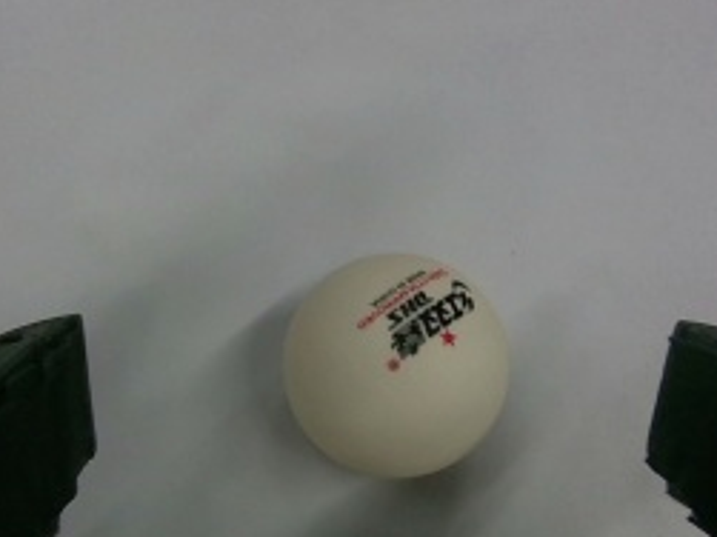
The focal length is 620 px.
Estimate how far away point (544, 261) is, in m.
0.14
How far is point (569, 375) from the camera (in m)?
0.14
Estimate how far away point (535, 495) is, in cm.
12.5
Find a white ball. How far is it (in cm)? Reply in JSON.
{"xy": [395, 344], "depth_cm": 9.3}
